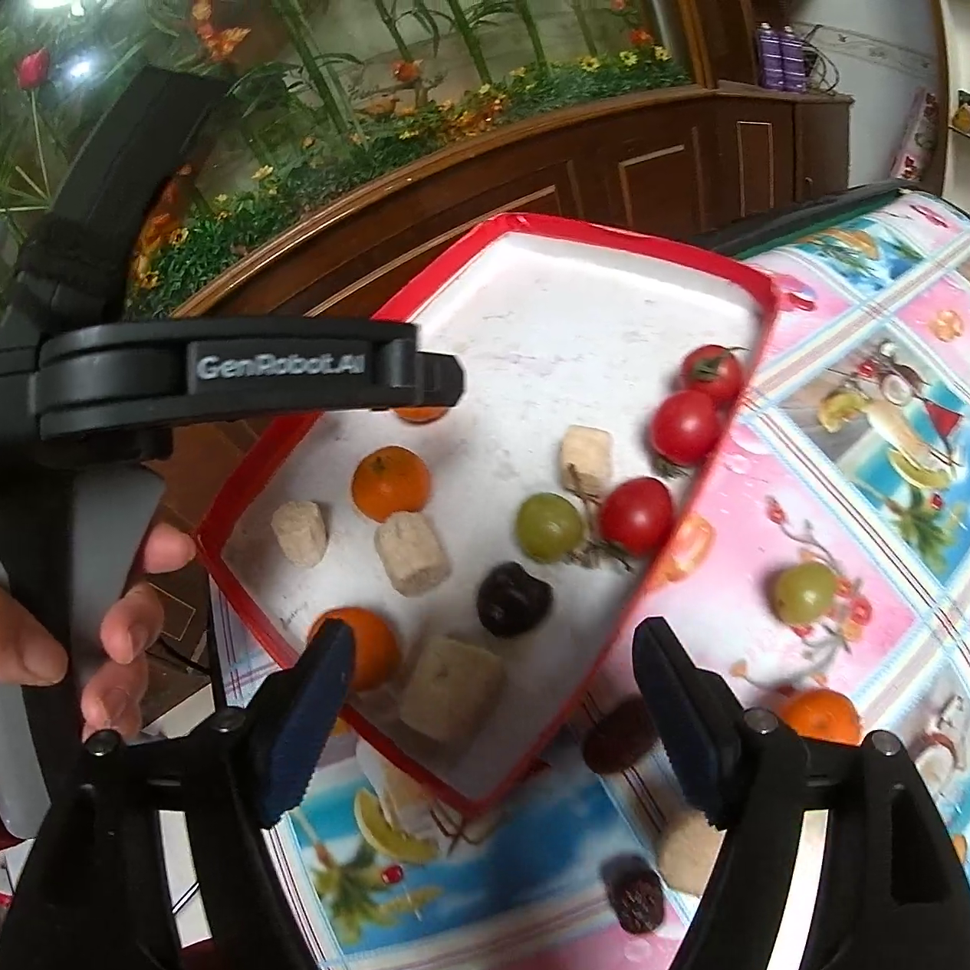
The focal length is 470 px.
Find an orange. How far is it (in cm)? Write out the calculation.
Pixel: (392, 479)
Opposite edges: (351, 494), (428, 471)
Apparent size = √((428 − 351)² + (494 − 471)²) = 80 px
Actual size ≈ 3.5 cm
Depth = focal length × actual size ÷ apparent size = 470 × 3.5 ÷ 80 = 20.6 cm
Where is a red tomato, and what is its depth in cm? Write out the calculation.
Pixel: (635, 517)
Opposite edges: (607, 496), (670, 533)
Apparent size = √((670 − 607)² + (533 − 496)²) = 73 px
Actual size ≈ 2.7 cm
Depth = focal length × actual size ÷ apparent size = 470 × 2.7 ÷ 73 = 17.4 cm
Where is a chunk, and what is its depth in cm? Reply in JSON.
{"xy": [456, 683], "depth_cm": 14.6}
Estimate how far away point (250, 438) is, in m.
0.878
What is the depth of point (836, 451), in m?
0.178
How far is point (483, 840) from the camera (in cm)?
13.9
